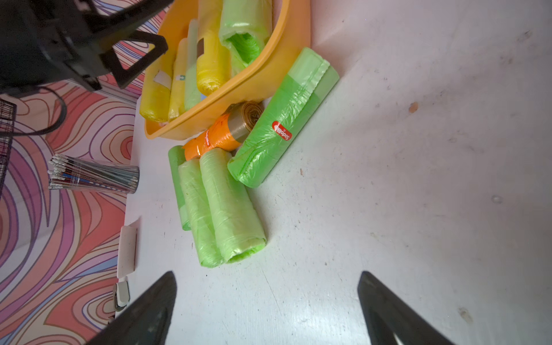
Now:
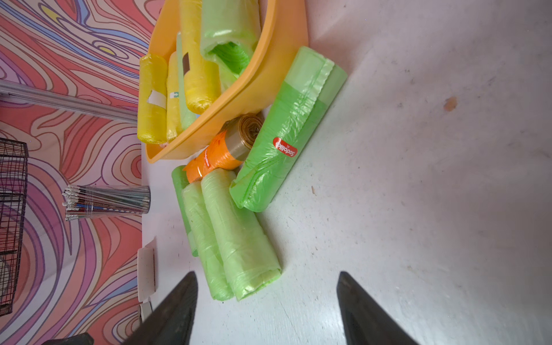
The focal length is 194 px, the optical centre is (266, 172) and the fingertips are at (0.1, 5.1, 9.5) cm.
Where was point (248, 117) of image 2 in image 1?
[251, 104]
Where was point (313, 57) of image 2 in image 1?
[313, 57]
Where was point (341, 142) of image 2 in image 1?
[328, 132]
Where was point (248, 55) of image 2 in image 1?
[259, 48]
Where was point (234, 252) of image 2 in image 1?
[226, 219]
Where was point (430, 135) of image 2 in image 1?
[397, 130]
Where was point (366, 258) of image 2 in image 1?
[339, 228]
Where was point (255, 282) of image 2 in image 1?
[243, 245]
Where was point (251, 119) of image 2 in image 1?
[253, 106]
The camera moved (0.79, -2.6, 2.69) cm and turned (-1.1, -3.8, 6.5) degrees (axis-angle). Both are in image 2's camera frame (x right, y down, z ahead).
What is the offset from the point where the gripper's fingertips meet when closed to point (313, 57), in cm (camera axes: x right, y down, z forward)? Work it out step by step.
Match in image 1: (313, 57)
Lens distortion: small, but non-square pixels can throw off triangulation
Depth by eye: about 14.7 cm
Right of the camera: about 3.6 cm
Down from the camera: about -8.1 cm
Offset = (right, down, depth) - fingertips = (3.6, -8.1, 14.7) - (0.1, 5.1, 9.5) = (3.5, -13.2, 5.2) cm
Would closing now pinch that exact spot? no
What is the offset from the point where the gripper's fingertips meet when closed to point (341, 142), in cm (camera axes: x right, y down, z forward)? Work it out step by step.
Match in image 1: (328, 132)
Lens distortion: small, but non-square pixels can throw off triangulation
Depth by eye: about 17.2 cm
Right of the camera: about 6.6 cm
Down from the camera: about -2.5 cm
Offset = (right, down, depth) - fingertips = (6.6, -2.5, 17.2) - (0.1, 5.1, 9.5) = (6.5, -7.6, 7.7) cm
Would closing now pinch that exact spot? no
